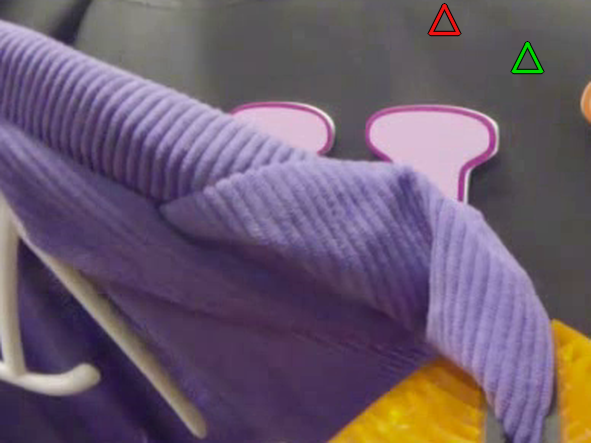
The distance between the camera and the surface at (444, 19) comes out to 0.37 metres.
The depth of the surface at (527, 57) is 0.33 metres.
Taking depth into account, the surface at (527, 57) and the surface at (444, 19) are 0.09 metres apart.
